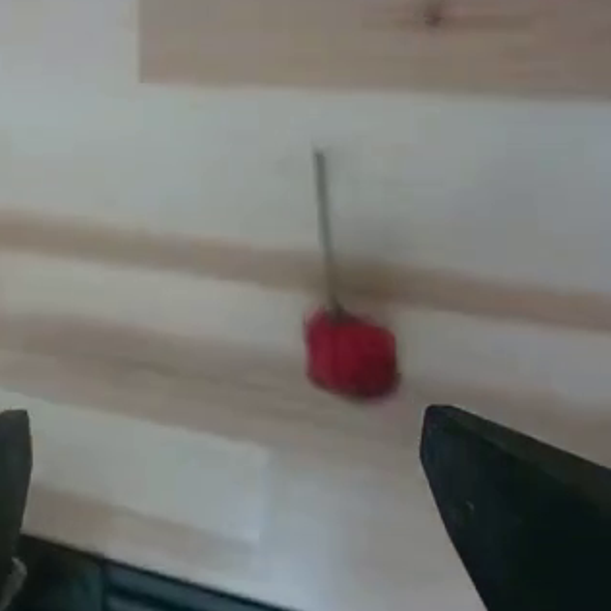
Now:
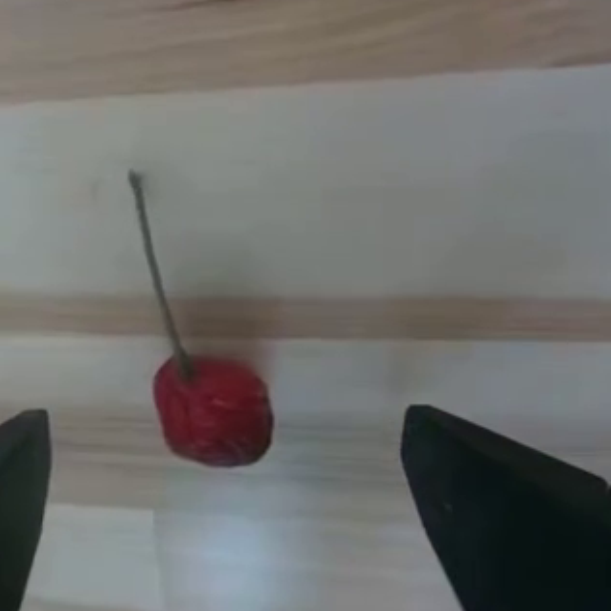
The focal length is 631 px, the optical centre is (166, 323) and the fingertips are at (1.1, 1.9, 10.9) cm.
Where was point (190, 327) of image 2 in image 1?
[343, 286]
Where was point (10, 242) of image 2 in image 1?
[205, 198]
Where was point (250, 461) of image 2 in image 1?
[377, 396]
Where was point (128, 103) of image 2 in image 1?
[327, 96]
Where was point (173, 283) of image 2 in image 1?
[342, 244]
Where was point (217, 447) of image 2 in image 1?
[352, 382]
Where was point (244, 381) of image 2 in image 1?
[382, 334]
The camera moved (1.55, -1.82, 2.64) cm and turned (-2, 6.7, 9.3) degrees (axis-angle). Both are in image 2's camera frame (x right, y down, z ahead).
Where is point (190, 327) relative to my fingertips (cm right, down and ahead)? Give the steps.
In image 1: (343, 286)
Lens distortion: small
With the camera's turn undone = (343, 286) rotated by (2, -6.7, -9.3) degrees = (257, 243)
Shift in y = 243 - 327 = -84 px
Pixels from centre = 243 - 323 = -80 px
Depth = (focal length * move down - pixels from centre * move ahead) / shift = (631 * (-1.82) - (-80) * 2.64) / (-84) = (-1148.42 - (-211.2)) / (-84) = -937.22 / (-84) = 11.2 cm
Right of the camera = (x - centre x) * depth / focal length = (190 - 166) * 11.2 / 631 = 0.4 cm
Down from the camera = (y - centre y) * depth / focal length = (327 - 323) * 11.2 / 631 = 0.1 cm
Offset = (right, down, depth) - fingertips = (0.4, 0.1, 11.2) - (1.1, 1.9, 10.9) = (-0.7, -1.8, 0.3) cm
Is that point where the fingertips would close? maybe
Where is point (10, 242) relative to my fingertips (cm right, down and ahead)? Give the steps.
In image 1: (205, 198)
Lens distortion: small
With the camera's turn undone = (205, 198) rotated by (2, -6.7, -9.3) degrees = (109, 176)
Shift in x = 109 - 10 = 99 px
Pixels from centre = 109 - 166 = -57 px
Depth = (focal length * move right - pixels from centre * move ahead) / shift = (631 * 1.55 - (-57) * 2.64) / 99 = (978.05 - (-150.48)) / 99 = 1128.53 / 99 = 11.4 cm
Right of the camera = (x - centre x) * depth / focal length = (10 - 166) * 11.4 / 631 = -2.8 cm
Down from the camera = (y - centre y) * depth / focal length = (242 - 323) * 11.4 / 631 = -1.5 cm
Offset = (right, down, depth) - fingertips = (-2.8, -1.5, 11.4) - (1.1, 1.9, 10.9) = (-3.9, -3.4, 0.5) cm
Is that point where the fingertips would close? no
